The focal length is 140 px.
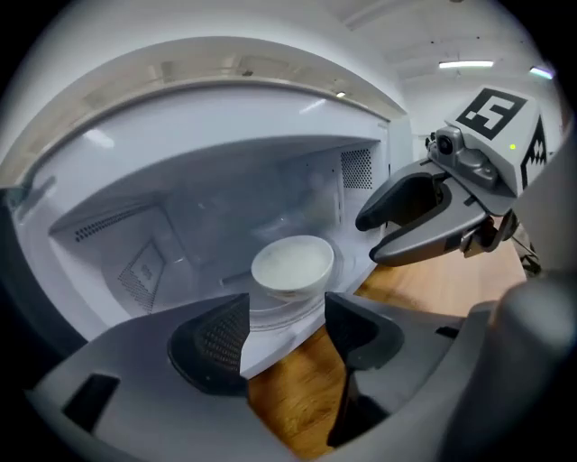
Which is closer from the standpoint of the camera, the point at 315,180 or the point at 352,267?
the point at 352,267

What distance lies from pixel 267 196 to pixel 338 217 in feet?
0.652

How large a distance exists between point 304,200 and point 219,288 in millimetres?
245

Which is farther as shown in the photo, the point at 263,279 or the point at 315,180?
the point at 315,180

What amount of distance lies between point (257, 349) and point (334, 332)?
0.335ft

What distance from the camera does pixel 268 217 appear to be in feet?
1.235

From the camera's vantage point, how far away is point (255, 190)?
1.093 feet

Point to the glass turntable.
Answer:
(281, 310)

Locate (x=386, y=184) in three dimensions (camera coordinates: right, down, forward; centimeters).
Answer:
(11.3, -5.2, 13.2)

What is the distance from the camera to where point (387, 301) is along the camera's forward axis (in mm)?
170

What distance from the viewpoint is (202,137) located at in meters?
0.049

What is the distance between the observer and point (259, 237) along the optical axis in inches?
13.38

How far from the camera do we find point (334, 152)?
0.190m

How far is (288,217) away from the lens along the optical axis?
38.5 centimetres

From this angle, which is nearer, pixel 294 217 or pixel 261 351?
pixel 261 351

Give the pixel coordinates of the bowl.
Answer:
(293, 263)

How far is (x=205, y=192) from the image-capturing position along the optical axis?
26.7 cm

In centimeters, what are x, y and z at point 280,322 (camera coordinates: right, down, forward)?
(-0.8, 11.1, 14.4)

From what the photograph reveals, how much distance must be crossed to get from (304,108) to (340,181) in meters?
0.153
